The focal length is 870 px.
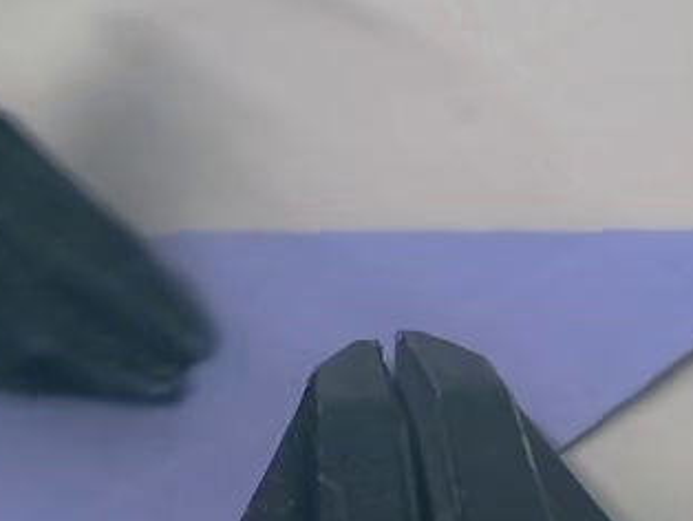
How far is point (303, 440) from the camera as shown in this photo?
7.5 centimetres

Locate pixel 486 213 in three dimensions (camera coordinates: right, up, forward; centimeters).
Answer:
(2.0, 0.7, 12.5)

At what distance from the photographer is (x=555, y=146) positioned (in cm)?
13.1

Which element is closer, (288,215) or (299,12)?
(288,215)

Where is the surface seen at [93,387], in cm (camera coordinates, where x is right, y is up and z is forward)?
(-3.4, -1.7, 11.4)

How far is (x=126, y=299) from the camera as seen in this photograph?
0.107 m

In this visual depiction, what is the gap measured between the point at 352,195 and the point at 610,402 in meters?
0.053

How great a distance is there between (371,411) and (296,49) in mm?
110

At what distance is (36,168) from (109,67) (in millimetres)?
78

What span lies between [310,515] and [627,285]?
60mm

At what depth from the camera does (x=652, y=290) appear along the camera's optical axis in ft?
0.354

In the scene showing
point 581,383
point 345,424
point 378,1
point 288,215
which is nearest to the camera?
point 345,424

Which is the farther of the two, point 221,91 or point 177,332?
point 221,91

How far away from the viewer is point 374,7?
0.556ft

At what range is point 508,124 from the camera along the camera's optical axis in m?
0.138

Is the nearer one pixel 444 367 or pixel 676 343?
pixel 444 367

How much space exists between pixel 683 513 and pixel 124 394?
0.070 meters

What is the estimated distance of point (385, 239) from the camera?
126mm

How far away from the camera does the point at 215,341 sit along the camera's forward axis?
121 mm

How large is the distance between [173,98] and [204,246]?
4.7 cm

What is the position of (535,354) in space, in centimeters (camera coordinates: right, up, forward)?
(2.3, -1.1, 10.5)

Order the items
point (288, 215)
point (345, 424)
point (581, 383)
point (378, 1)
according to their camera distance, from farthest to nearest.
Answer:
point (378, 1)
point (288, 215)
point (581, 383)
point (345, 424)

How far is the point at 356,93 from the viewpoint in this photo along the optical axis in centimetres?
15.4
